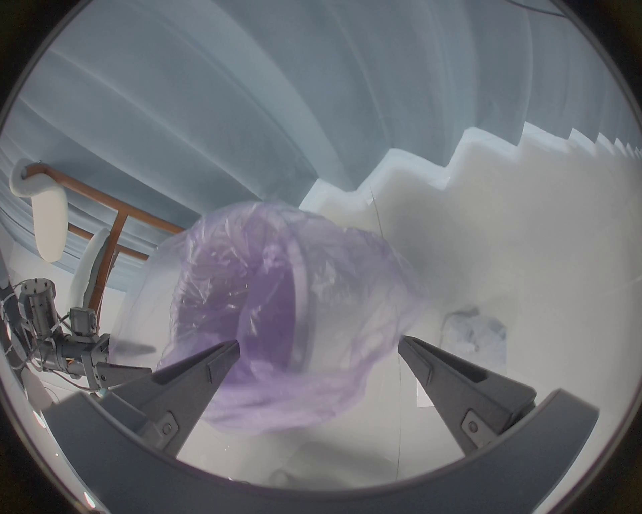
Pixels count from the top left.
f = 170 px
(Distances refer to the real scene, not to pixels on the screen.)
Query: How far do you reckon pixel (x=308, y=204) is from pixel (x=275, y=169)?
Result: The estimated distance from pixel (x=275, y=169) to pixel (x=308, y=204) is 13.4 cm.
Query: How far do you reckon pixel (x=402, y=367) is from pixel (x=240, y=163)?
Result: The estimated distance from pixel (x=240, y=163) to pixel (x=402, y=367) is 46.4 cm.
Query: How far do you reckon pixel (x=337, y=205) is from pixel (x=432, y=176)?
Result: The estimated distance from pixel (x=432, y=176) to pixel (x=337, y=205) is 22.7 cm.
